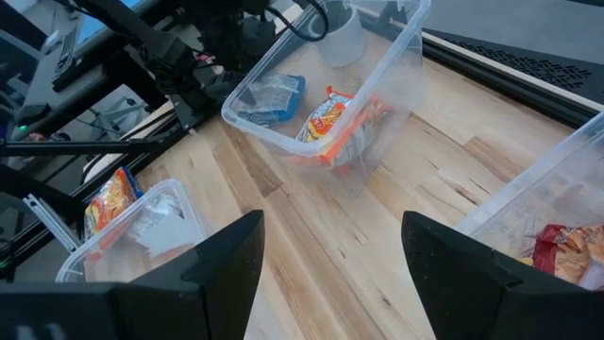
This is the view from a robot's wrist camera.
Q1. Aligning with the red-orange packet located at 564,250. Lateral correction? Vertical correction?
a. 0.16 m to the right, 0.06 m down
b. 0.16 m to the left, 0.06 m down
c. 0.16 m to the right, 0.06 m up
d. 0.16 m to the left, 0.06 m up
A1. a. 0.16 m to the right, 0.06 m down

